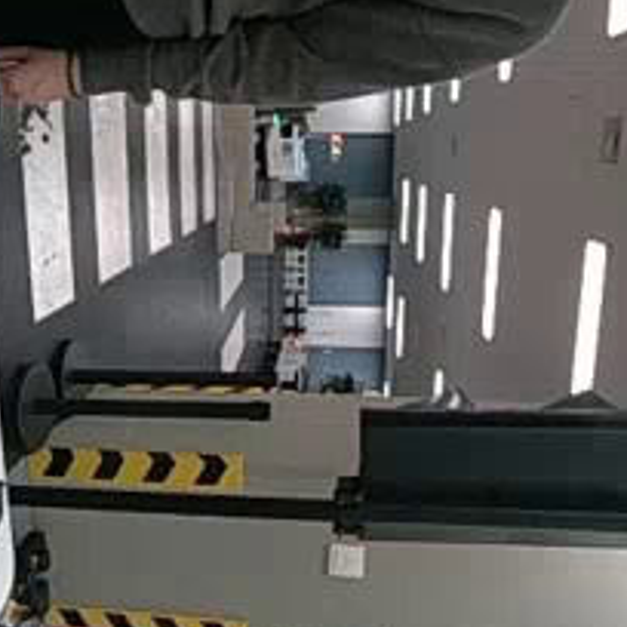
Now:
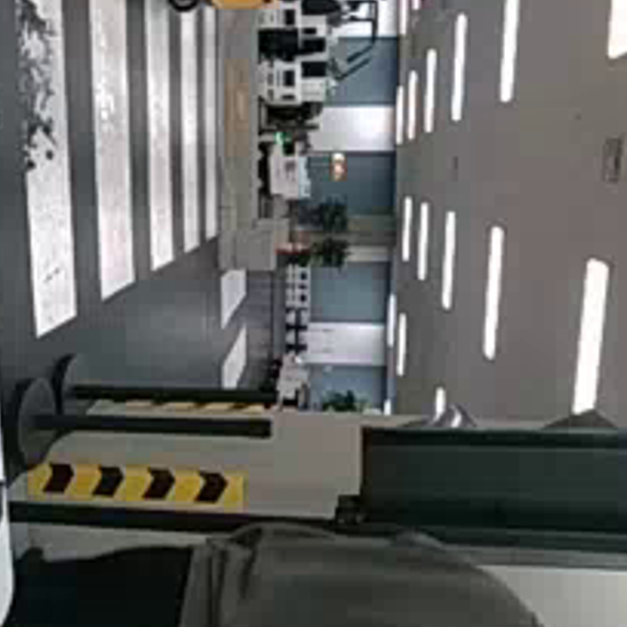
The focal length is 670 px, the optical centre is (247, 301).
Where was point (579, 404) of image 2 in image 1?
[577, 384]
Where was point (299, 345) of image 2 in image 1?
[298, 328]
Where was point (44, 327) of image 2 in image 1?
[42, 312]
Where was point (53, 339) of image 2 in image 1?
[52, 324]
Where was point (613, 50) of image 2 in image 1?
[612, 29]
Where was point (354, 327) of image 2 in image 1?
[353, 309]
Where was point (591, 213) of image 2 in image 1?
[590, 194]
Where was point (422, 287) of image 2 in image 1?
[420, 269]
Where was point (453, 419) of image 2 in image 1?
[451, 400]
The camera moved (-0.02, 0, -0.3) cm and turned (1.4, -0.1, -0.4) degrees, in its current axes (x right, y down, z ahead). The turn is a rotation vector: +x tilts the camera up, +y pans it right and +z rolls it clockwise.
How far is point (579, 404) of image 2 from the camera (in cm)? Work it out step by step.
In image 1: (577, 384)
Lens distortion: small
Without the rotation = (577, 384) rotated by (-1.4, 0.1, 0.4) degrees = (579, 403)
Parallax in y = 403 - 404 = -1 px, too small to triangulate
Depth by eye: about 410.7 cm
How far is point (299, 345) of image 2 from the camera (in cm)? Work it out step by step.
In image 1: (298, 328)
Lens distortion: small
Without the rotation = (298, 328) rotated by (-1.4, 0.1, 0.4) degrees = (299, 345)
Parallax in x = 299 - 299 = 0 px, too small to triangulate
Depth by eye: about 1113.1 cm
